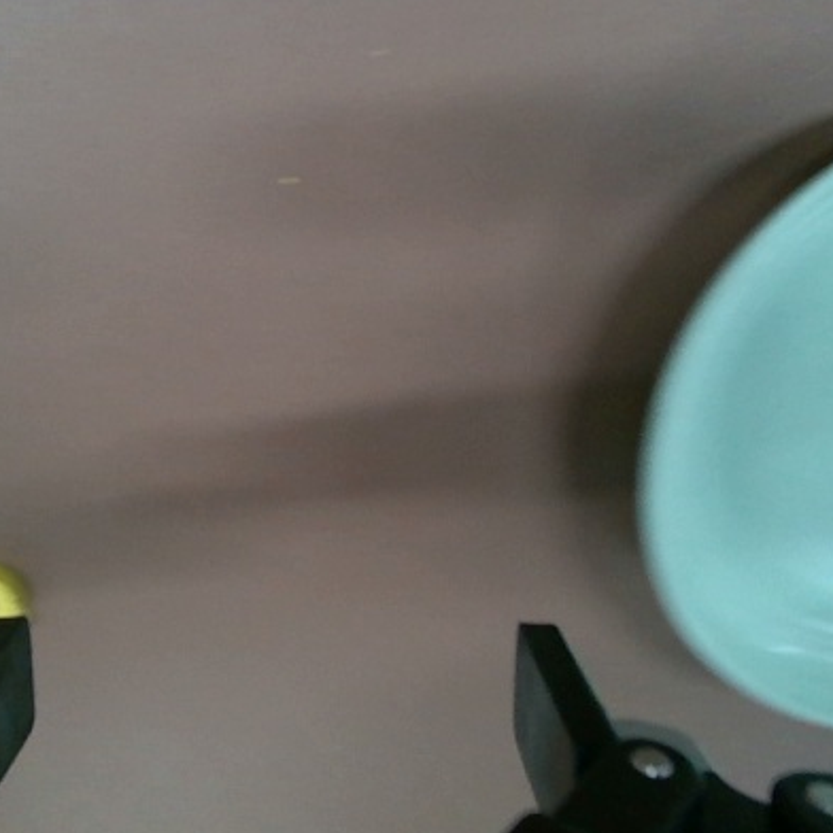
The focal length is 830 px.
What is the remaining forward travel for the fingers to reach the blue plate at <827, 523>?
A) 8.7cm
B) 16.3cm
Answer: A
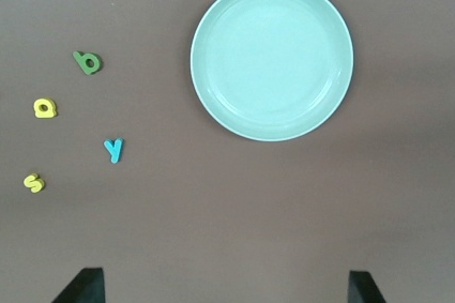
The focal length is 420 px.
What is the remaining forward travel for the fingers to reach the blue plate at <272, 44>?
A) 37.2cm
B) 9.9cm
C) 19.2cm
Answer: A
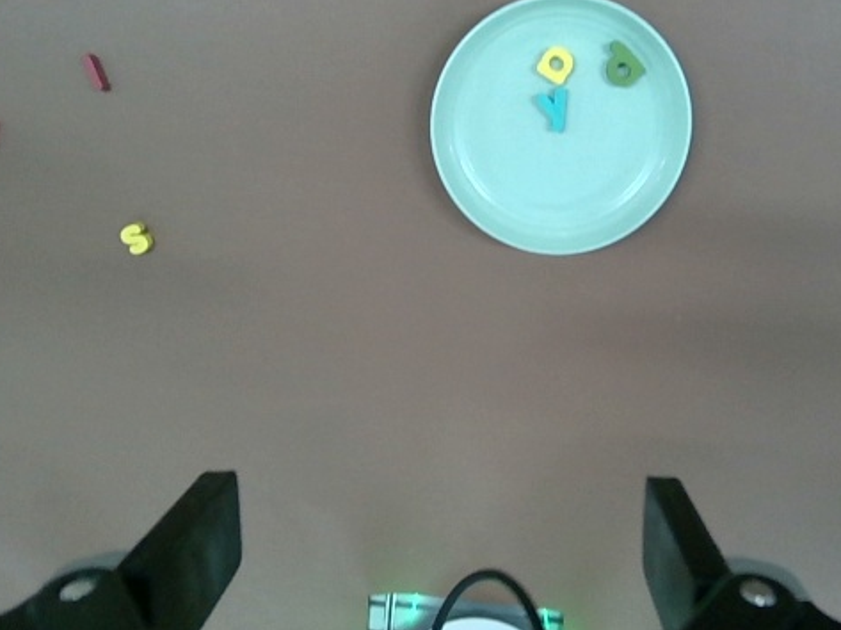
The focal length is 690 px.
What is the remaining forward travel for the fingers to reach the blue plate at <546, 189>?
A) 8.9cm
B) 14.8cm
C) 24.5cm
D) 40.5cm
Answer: D
